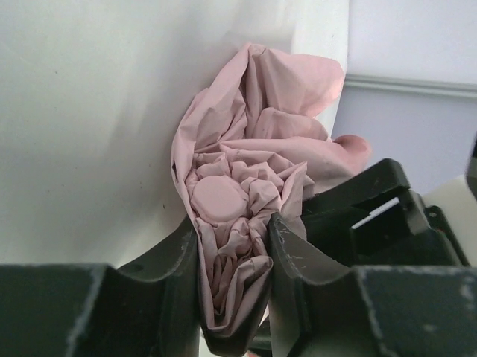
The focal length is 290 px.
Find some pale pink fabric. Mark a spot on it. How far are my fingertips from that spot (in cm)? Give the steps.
Where the fingertips would meet: pixel (237, 214), depth ~ 14.9 cm
Pale pink fabric: pixel (252, 152), depth ~ 15.4 cm
Ahead = object depth - fingertip depth = 15.4 - 14.9 = 0.5 cm
Right of the fingertips ~ 0.8 cm
Down from the fingertips ~ -3.2 cm
Total distance = sqrt(ahead**2 + right**2 + down**2) = sqrt(0.5**2 + 0.8**2 + (-3.2)**2) = 3.3 cm
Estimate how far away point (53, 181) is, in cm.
9.1
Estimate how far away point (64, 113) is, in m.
0.090
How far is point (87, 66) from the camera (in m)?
0.093
